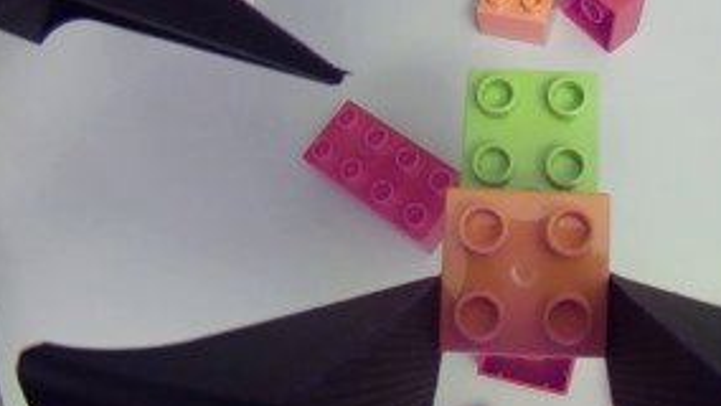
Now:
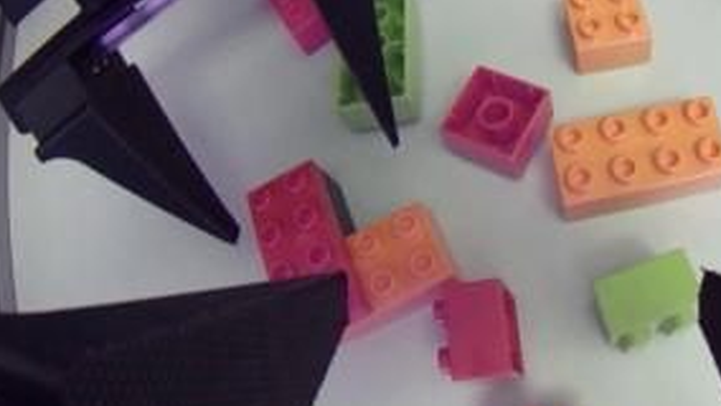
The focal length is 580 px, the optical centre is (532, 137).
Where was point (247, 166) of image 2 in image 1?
hidden
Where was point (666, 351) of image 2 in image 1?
out of view
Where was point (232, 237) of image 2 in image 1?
out of view
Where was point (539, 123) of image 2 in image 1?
hidden
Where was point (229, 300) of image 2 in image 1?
on the gripper
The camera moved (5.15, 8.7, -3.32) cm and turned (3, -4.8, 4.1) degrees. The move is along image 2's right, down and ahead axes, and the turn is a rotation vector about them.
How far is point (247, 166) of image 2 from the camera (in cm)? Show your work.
Same point in image 1: hidden, so can't triangulate
Depth ≈ 24.3 cm
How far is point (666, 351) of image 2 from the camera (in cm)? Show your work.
Same point in image 1: out of view, so can't triangulate
Depth ≈ 19.0 cm
